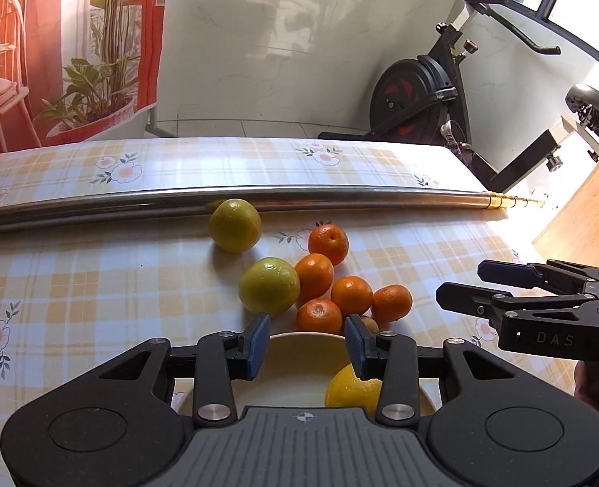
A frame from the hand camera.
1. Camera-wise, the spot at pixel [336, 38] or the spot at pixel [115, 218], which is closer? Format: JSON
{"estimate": "spot at pixel [115, 218]"}
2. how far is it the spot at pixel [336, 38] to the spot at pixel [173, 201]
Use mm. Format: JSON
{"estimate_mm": 1300}
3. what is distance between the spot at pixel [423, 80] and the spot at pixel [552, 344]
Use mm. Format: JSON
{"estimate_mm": 1228}
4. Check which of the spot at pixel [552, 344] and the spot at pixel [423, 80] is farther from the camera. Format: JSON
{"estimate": "spot at pixel [423, 80]"}
